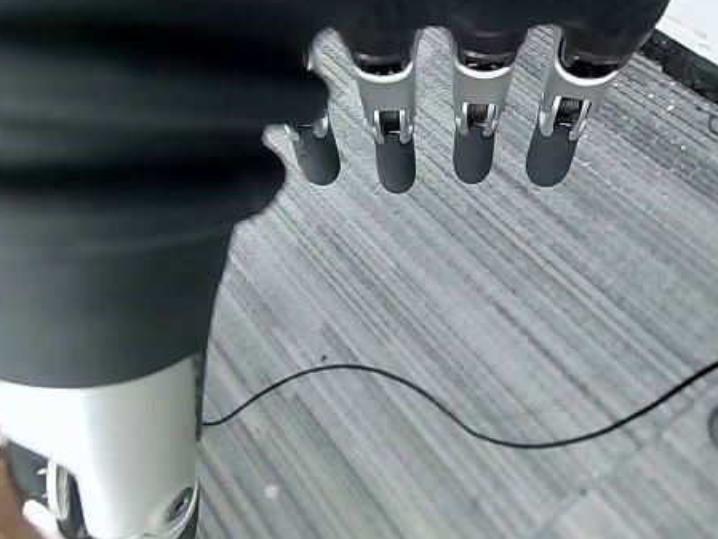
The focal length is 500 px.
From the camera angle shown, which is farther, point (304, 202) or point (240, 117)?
point (304, 202)

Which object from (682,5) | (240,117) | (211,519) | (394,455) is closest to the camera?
(240,117)

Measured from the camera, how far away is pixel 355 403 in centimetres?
78.3

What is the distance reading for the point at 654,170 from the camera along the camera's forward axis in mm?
592

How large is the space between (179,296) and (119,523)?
2.16 inches

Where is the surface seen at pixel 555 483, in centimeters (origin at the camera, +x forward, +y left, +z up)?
(61.0, -24.3, -26.6)

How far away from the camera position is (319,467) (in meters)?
0.811

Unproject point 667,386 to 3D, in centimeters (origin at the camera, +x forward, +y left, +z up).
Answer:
(55.8, -34.8, -13.2)

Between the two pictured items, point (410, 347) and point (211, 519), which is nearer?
point (410, 347)

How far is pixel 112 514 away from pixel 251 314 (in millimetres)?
856

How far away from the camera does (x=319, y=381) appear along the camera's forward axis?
82.8cm

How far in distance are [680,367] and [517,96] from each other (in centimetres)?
39.6

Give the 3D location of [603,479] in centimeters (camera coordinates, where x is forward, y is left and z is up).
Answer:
(58.2, -28.9, -24.8)

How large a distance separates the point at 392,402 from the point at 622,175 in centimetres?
43.4

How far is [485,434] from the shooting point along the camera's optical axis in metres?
0.665

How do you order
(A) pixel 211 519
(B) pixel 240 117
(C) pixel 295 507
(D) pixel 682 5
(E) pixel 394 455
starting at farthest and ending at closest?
1. (A) pixel 211 519
2. (C) pixel 295 507
3. (E) pixel 394 455
4. (D) pixel 682 5
5. (B) pixel 240 117

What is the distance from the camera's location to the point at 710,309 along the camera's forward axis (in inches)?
21.51

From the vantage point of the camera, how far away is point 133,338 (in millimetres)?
64

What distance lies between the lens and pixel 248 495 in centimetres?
89.4

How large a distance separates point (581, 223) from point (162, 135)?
648 millimetres

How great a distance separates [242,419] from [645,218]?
28.42 inches

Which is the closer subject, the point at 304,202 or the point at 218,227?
the point at 218,227

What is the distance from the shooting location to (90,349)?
63mm
